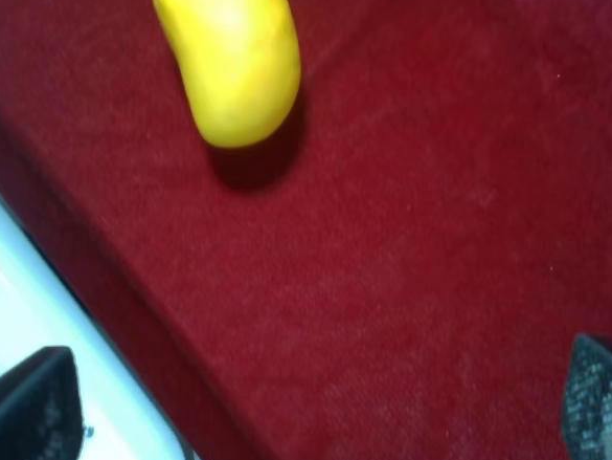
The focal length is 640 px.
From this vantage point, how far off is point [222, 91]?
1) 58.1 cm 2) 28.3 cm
2
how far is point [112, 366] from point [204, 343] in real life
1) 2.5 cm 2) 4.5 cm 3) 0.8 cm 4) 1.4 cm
2
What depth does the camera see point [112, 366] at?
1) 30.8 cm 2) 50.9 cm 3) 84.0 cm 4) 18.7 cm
1
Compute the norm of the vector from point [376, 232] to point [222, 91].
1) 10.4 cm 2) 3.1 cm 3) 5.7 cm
1
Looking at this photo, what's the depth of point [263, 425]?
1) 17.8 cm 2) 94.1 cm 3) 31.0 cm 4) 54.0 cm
3
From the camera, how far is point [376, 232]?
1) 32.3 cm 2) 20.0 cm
1
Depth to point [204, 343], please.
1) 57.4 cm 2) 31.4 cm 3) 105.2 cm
2
